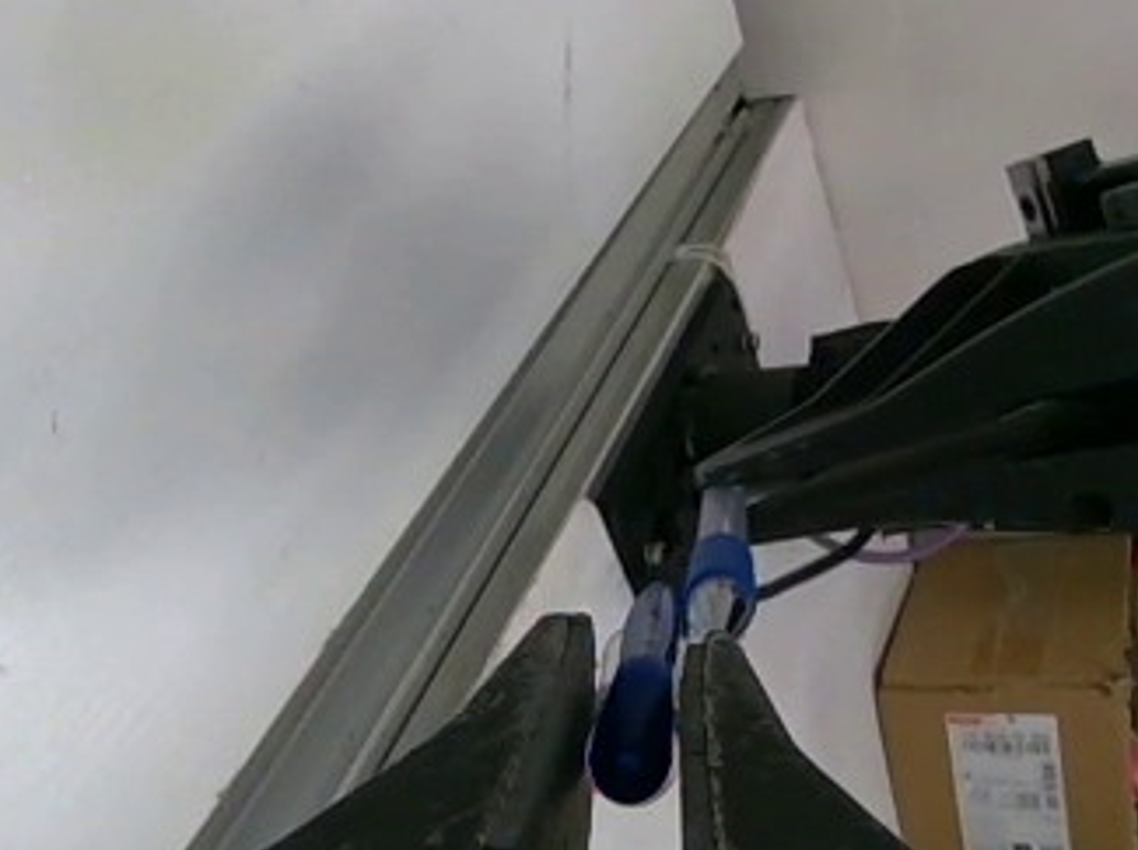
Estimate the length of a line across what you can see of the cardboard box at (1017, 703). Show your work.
Real span ≈ 16.9 cm
Edge pixels: (880, 703), (1132, 703)
Span in the image = 1132 - 880 = 252 px
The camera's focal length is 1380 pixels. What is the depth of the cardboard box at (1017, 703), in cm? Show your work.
Depth = focal length * real span / span in the image = 1380 * 16.9 / 252 = 92.5 cm
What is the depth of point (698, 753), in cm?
10.4
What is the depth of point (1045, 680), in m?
0.910
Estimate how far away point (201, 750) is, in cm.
36.7
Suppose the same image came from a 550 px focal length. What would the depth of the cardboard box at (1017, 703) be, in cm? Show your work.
Depth = focal length * real span / span in the image = 550 * 16.9 / 252 = 36.9 cm
